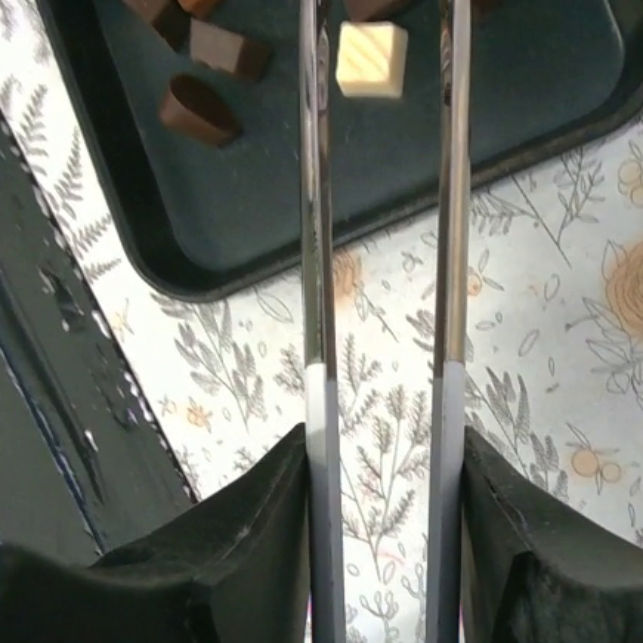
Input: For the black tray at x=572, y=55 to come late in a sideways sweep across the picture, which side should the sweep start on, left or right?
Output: left
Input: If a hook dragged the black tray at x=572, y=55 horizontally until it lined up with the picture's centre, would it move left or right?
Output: left
